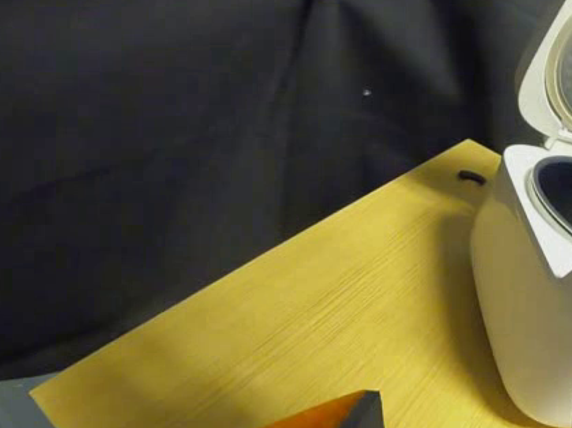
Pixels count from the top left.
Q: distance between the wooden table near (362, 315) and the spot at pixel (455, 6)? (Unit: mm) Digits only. 632
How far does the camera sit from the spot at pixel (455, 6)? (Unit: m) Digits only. 0.660
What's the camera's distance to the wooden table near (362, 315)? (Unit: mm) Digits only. 396
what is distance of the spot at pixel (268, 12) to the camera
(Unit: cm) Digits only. 72.4
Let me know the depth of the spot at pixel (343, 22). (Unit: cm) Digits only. 77.0
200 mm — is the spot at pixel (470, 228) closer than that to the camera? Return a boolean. False
